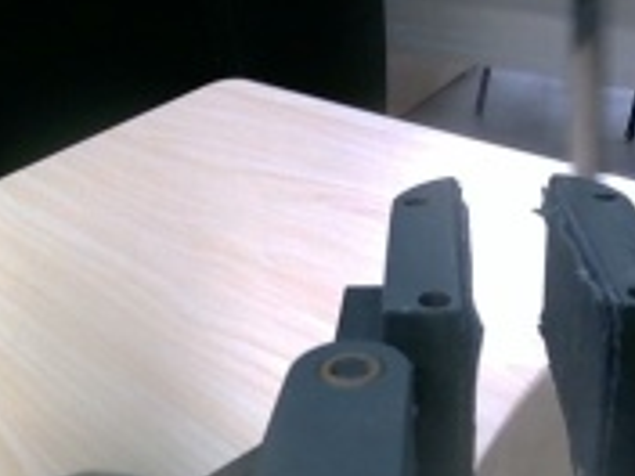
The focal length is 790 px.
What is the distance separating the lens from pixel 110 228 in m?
0.522

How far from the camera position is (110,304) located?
0.450m

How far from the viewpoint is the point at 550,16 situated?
145.9 cm

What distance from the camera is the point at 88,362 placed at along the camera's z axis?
1.348 feet

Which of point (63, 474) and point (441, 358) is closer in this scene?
point (441, 358)

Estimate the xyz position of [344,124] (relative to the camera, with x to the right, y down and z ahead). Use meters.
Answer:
(0.023, -0.086, 0.595)

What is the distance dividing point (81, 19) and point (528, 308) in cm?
102.2

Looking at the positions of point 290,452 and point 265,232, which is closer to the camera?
point 290,452

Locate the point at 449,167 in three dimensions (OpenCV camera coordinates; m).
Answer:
(0.088, -0.047, 0.512)

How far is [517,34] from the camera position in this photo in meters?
1.531

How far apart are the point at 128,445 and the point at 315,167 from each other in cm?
24.4

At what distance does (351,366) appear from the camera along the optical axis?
0.234 ft

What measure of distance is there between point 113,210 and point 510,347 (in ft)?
0.971

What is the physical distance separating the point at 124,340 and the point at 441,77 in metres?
1.794

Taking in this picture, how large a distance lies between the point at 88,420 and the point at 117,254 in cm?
14.1

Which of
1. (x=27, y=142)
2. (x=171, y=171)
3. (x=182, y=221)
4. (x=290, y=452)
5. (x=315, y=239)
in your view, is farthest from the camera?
(x=27, y=142)

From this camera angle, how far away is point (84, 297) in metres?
0.461

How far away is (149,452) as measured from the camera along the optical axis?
13.80 inches

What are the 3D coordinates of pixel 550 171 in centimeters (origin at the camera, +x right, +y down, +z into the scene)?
(14.9, -4.3, 48.5)

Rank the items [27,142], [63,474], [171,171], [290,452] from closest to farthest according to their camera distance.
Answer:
[290,452] < [63,474] < [171,171] < [27,142]

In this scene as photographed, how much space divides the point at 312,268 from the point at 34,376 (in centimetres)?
14.7

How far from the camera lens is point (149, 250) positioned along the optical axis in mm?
491

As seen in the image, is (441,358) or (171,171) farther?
(171,171)
